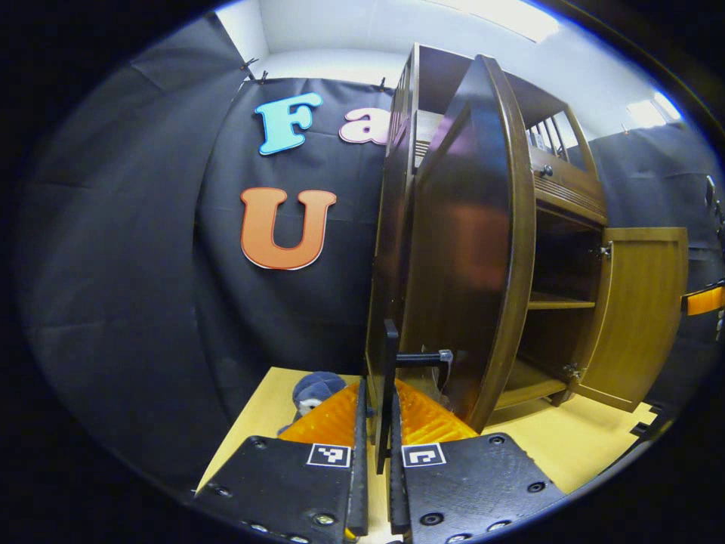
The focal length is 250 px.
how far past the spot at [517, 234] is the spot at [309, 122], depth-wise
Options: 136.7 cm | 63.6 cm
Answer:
63.6 cm
